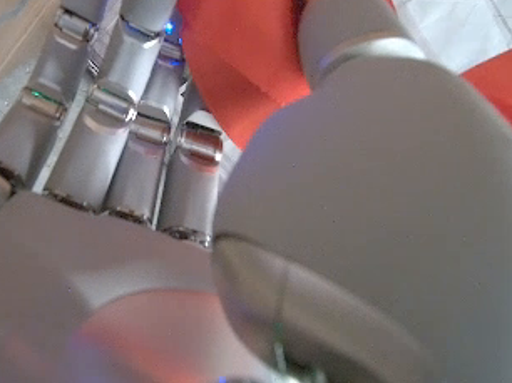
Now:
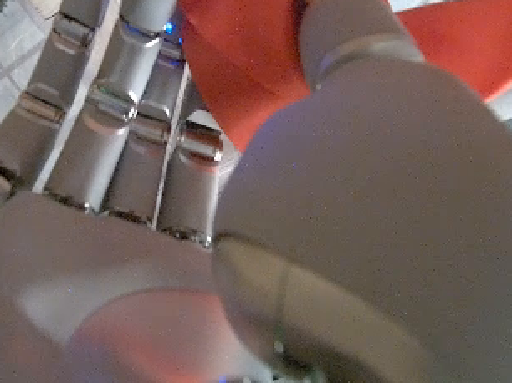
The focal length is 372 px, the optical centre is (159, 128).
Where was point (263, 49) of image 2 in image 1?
moved
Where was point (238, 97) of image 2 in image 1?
moved
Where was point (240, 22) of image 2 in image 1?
moved
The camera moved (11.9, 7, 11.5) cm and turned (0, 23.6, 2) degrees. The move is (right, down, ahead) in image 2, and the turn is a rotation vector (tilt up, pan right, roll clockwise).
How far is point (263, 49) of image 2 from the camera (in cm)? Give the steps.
Match in image 1: it moved, so can't triangulate
Depth by eye ≈ 10.4 cm
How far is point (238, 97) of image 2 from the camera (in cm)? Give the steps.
Match in image 1: it moved, so can't triangulate
Depth by eye ≈ 11.2 cm
